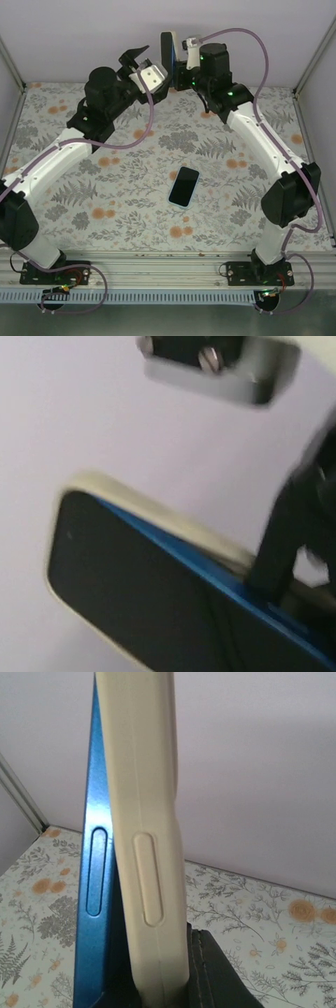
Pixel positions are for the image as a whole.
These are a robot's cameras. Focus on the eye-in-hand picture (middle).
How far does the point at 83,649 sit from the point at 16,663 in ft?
0.203

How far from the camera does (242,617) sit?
154 millimetres

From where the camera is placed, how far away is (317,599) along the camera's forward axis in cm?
15.7

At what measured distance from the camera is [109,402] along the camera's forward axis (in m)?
0.460

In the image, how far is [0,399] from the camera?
0.414m

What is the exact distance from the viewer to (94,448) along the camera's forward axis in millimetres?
453

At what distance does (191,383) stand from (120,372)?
0.359 metres

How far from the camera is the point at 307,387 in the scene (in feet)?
1.929

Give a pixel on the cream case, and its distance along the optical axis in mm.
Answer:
[172, 517], 170 mm

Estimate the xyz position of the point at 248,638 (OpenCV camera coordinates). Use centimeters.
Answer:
(2.7, 4.4, 15.7)

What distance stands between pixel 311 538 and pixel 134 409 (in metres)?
0.371

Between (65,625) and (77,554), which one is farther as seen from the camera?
(65,625)

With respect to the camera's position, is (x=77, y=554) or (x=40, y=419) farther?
(x=40, y=419)

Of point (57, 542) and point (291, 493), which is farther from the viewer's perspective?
point (57, 542)

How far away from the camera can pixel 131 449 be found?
470 millimetres

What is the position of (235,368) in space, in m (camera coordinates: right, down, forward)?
(0.018, -0.035, 0.120)

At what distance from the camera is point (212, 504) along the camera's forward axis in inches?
20.31

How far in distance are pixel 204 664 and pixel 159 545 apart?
0.051 metres
